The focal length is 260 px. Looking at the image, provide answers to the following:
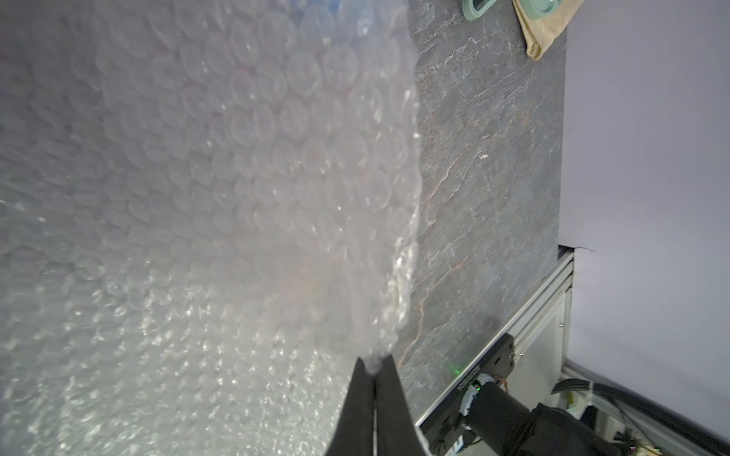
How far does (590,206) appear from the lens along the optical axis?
1.311 feet

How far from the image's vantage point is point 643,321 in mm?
418

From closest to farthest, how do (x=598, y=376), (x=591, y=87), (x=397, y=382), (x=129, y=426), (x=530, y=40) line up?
(x=397, y=382)
(x=129, y=426)
(x=530, y=40)
(x=591, y=87)
(x=598, y=376)

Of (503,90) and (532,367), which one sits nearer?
(503,90)

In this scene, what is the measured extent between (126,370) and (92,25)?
137mm

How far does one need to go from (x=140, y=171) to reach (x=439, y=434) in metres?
0.38

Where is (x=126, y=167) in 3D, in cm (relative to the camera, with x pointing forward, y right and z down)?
(10.5, -10.0, -2.3)

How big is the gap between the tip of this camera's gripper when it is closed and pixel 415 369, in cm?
20.4

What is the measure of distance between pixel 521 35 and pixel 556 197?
8.96 inches

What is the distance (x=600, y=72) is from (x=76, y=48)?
1.562 feet

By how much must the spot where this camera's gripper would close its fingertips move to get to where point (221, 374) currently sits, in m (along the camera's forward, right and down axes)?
(0.046, -0.081, 0.027)

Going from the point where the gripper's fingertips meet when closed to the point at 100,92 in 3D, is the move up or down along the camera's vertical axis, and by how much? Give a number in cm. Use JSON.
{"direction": "up", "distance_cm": 9.9}

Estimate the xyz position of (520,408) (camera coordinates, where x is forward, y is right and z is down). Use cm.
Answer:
(29.2, 17.5, 19.6)

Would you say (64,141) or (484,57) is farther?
(484,57)

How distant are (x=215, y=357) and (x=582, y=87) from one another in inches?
18.98

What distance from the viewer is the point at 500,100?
0.871 ft

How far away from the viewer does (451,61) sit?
21.8cm

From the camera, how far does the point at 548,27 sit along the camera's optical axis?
0.27 meters

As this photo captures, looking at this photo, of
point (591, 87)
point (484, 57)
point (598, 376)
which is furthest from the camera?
point (598, 376)

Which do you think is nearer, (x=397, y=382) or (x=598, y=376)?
(x=397, y=382)

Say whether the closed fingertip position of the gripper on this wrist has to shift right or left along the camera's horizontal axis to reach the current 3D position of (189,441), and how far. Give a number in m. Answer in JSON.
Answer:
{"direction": "left", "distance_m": 0.098}

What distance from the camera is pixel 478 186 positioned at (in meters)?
0.27

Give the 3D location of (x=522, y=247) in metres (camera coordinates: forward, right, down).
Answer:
(0.352, 0.213, 0.028)

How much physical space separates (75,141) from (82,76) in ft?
0.07

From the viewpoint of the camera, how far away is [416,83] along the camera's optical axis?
20.2 centimetres

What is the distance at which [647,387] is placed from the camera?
44.9cm

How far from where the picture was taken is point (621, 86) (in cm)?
31.5
